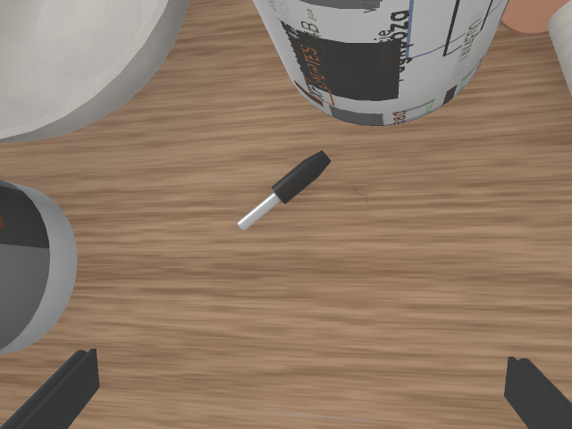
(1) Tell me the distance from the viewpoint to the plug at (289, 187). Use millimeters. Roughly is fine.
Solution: 154 mm.
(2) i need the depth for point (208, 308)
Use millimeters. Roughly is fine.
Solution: 163 mm.
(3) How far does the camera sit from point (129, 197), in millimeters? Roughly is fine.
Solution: 177 mm.
